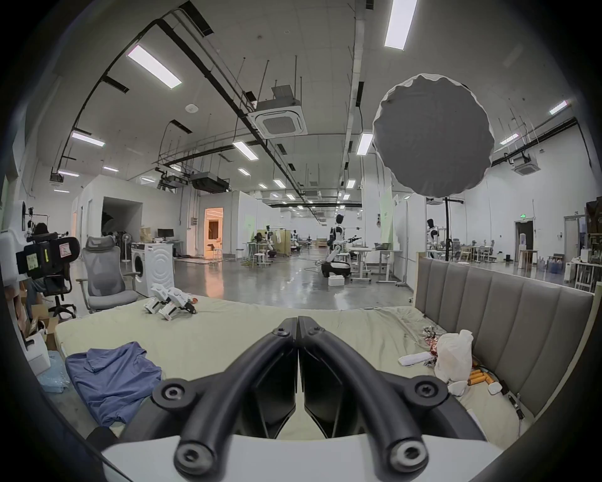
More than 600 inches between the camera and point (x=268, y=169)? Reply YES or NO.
NO
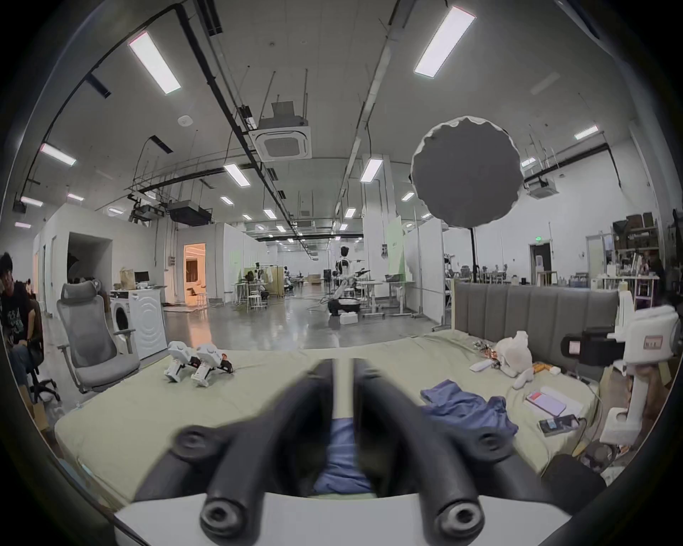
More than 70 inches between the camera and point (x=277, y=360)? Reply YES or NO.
NO
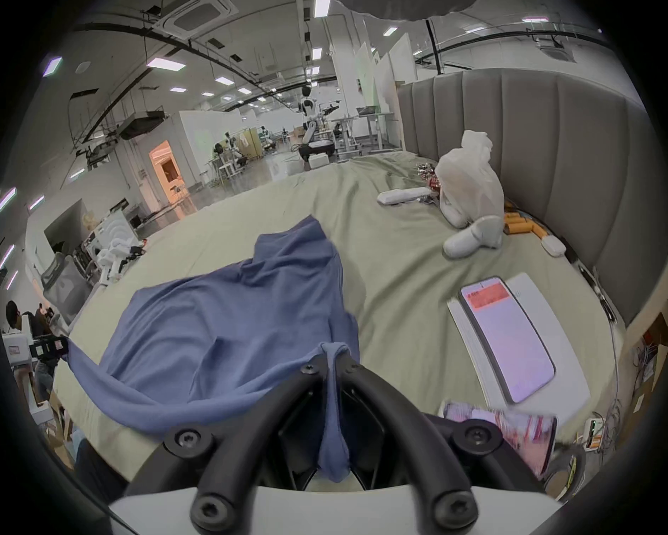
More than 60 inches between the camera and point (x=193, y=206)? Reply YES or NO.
YES
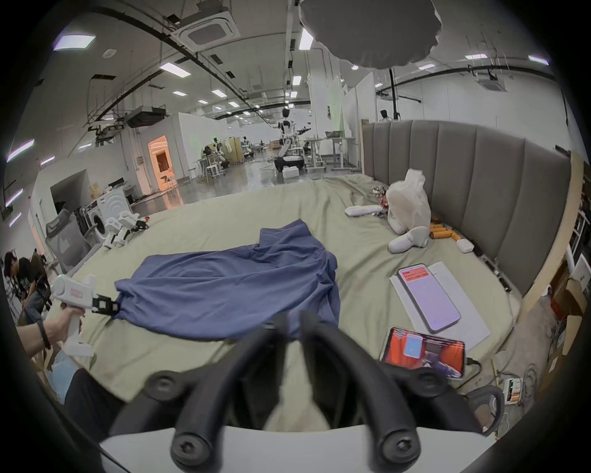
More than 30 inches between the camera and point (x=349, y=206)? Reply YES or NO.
NO
